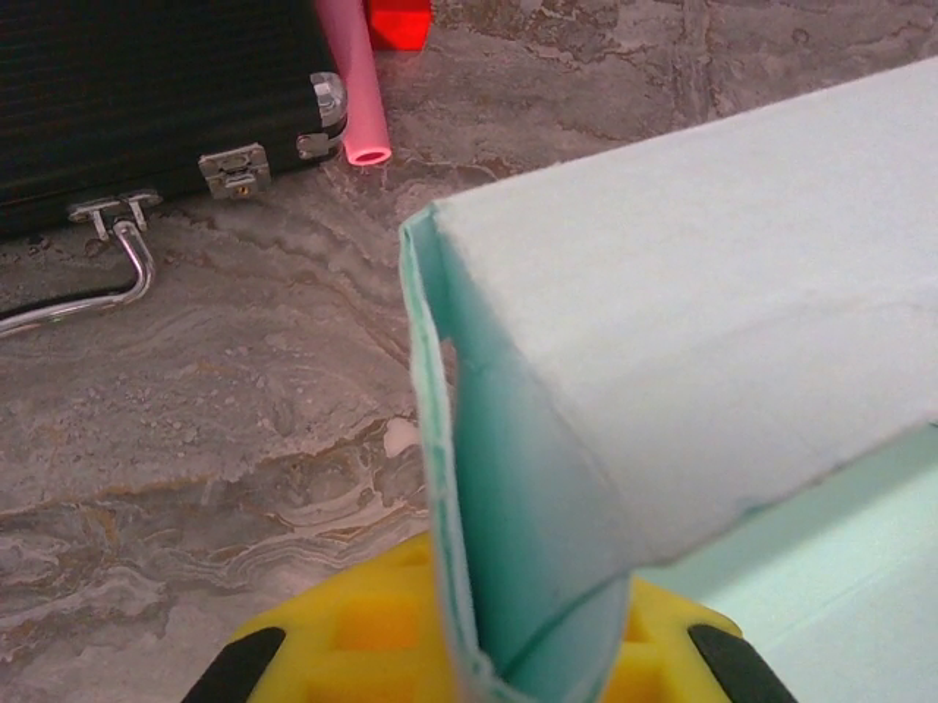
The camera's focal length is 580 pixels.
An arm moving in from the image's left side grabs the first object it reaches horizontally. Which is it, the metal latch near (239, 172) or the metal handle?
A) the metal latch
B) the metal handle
B
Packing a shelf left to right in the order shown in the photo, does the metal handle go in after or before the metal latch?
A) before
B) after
A
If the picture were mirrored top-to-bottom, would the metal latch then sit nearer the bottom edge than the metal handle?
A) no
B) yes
B
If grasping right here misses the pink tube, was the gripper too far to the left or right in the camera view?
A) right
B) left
A
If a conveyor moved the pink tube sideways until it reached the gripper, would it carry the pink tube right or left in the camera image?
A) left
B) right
B
